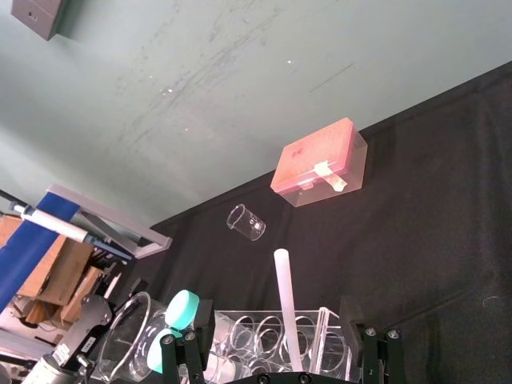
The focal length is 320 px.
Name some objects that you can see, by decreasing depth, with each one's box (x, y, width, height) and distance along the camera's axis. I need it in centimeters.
cardboard box: [0, 215, 93, 91]; 172.5 cm
cardboard box: [59, 266, 43, 57]; 167.1 cm
white plastic rod: [14, 205, 74, 37]; 61.0 cm
glass beaker: [226, 204, 40, 37]; 47.0 cm
pink lidded plastic box: [270, 118, 97, 88]; 38.1 cm
glass beaker: [98, 292, 67, 91]; 38.0 cm
glass beaker: [212, 311, 50, 48]; 31.0 cm
turquoise bottle cap: [165, 290, 34, 40]; 28.1 cm

